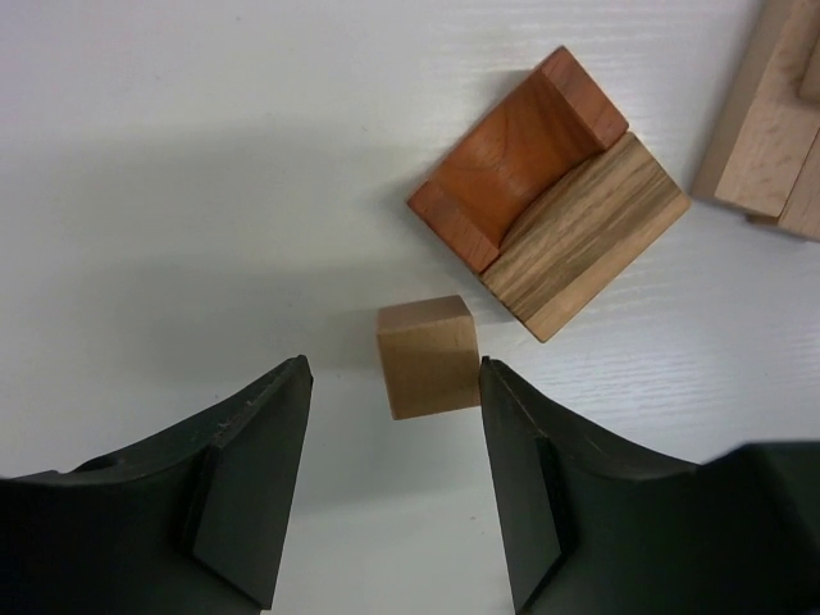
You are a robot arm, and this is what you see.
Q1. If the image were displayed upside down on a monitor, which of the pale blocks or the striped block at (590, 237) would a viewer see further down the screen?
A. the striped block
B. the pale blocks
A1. B

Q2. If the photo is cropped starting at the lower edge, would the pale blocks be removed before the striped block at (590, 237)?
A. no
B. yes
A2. A

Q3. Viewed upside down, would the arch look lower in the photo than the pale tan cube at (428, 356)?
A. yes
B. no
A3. A

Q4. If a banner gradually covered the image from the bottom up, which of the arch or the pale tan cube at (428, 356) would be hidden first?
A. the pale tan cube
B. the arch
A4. A

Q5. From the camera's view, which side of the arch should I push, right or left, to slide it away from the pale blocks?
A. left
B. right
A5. B

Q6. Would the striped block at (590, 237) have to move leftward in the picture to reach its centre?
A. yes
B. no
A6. A

